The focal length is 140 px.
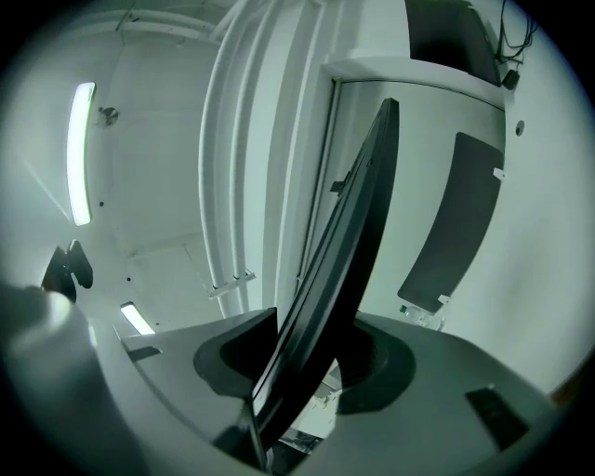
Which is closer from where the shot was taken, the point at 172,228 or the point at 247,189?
the point at 247,189

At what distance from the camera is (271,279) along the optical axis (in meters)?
1.480

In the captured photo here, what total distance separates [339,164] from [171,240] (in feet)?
7.323

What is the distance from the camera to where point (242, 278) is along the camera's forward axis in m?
1.207

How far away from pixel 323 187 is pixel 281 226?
1.617ft

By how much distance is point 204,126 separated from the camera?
0.592 metres

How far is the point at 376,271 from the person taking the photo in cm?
100.0

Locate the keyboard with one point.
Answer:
(349, 232)

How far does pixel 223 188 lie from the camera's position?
0.879m

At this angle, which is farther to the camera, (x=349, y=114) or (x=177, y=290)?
(x=177, y=290)

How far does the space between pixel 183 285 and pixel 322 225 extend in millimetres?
2395

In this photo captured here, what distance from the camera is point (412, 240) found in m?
0.784

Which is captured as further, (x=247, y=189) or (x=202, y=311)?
(x=202, y=311)

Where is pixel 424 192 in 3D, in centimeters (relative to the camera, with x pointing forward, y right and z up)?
(66.4, 76.6, 29.9)

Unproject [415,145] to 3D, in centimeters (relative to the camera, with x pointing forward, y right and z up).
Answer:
(60.9, 70.8, 58.8)

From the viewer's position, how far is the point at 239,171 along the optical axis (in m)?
0.874

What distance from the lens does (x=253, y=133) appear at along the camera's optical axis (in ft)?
2.866

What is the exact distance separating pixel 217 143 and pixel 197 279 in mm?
2208
